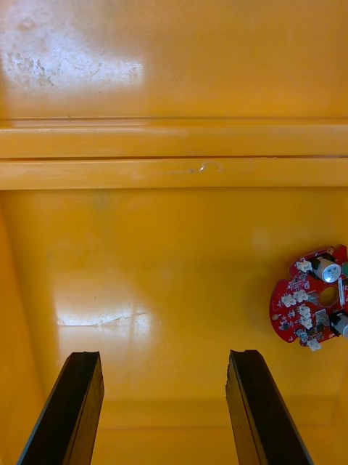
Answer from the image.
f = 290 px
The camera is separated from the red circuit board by 0.24 metres.
